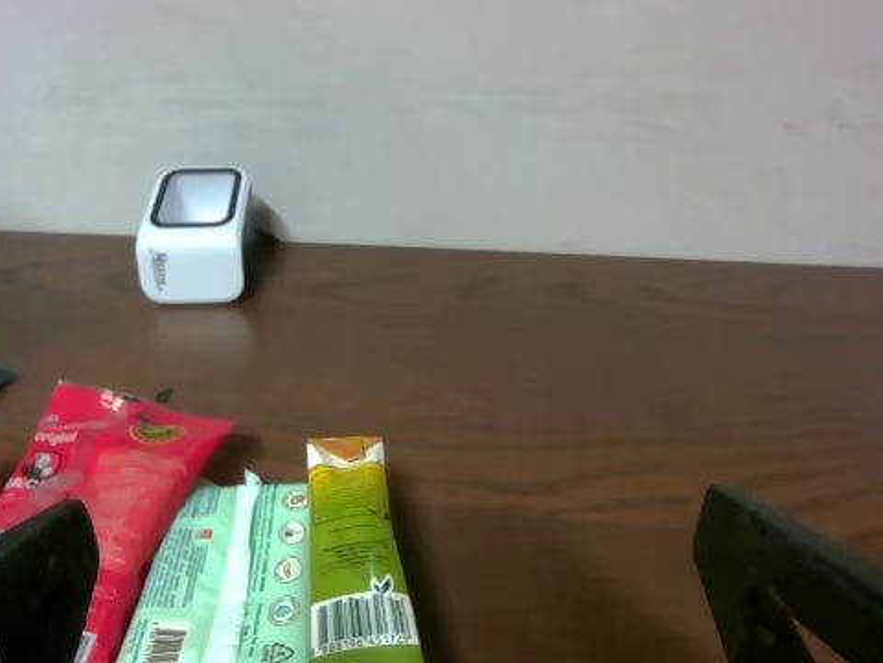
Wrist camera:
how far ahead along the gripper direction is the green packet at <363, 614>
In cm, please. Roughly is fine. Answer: That'd be 7 cm.
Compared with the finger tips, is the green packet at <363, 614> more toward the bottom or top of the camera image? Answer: The green packet at <363, 614> is closer to the bottom edge than the finger tips.
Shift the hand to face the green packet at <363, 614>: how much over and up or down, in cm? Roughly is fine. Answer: Move the gripper 1 cm left and 10 cm down.
